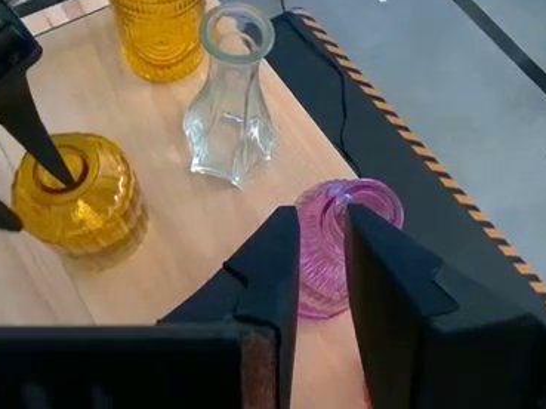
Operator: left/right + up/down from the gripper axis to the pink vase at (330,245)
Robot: Right 0.014 m and down 0.065 m
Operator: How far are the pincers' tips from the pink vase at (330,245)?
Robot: Approx. 0.114 m
